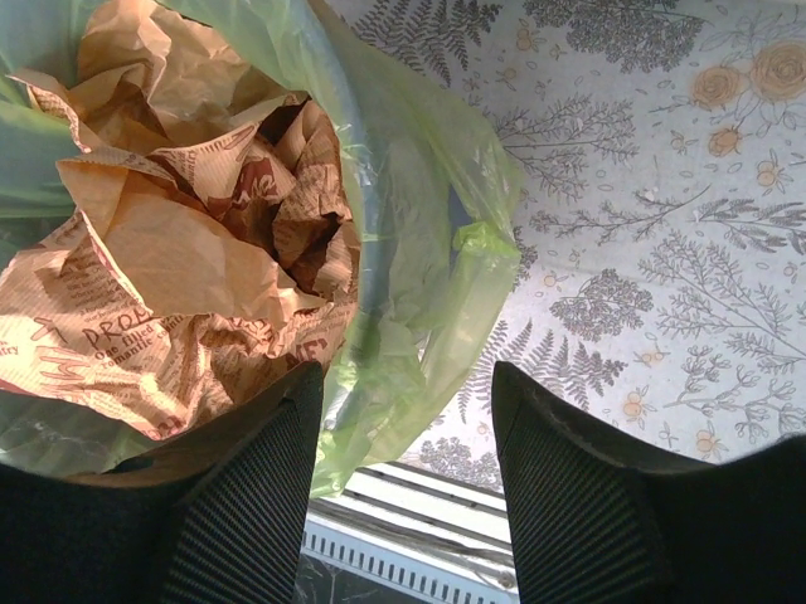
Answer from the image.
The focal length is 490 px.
Looking through the camera, the paper located at 155,313 is about 18 centimetres away.
Looking through the camera, the trash bag located at 432,183 is about 18 centimetres away.
The lateral shift required before the jaws line up with the trash bag located at 432,183 is 1 centimetre right.
Taken left-right from the claw, the paper located at 155,313 is located 9 centimetres left.
